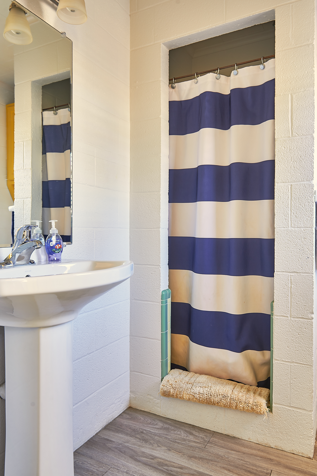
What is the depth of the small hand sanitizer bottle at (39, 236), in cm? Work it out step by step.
Edge pixels: (39, 220), (39, 262)
Physical size ~ 16.8 cm
Size in the image = 262 - 220 = 42 px
Focal length ~ 330 px
Distance = focal length * physical size / size in the image = 330 * 16.8 / 42 = 132.0 cm
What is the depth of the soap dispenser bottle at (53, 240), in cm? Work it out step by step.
Edge pixels: (54, 219), (54, 261)
Physical size ~ 16.0 cm
Size in the image = 261 - 219 = 42 px
Distance = focal length * physical size / size in the image = 330 * 16.0 / 42 = 125.7 cm
